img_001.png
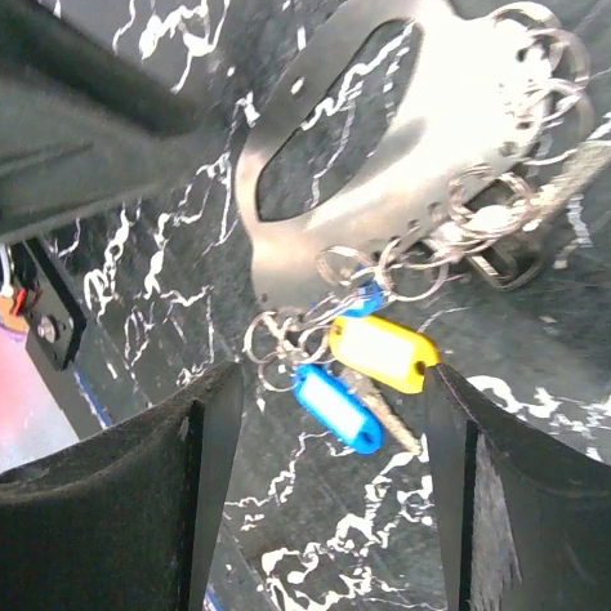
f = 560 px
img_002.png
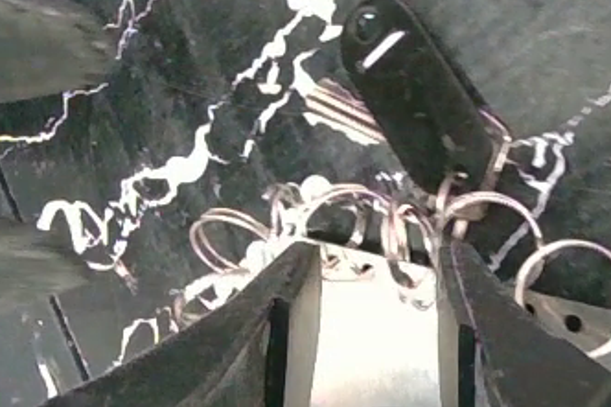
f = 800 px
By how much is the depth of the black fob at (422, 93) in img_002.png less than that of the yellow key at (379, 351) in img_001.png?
3.9 centimetres
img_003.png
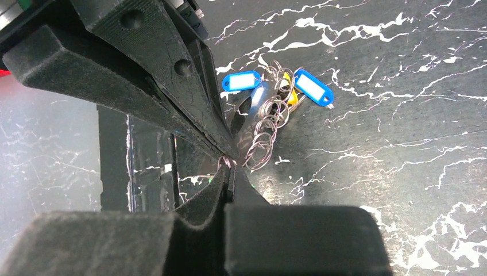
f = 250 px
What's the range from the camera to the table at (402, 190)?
~22.8 centimetres
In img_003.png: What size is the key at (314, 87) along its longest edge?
~4.7 centimetres
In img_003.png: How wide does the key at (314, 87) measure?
~2.0 centimetres
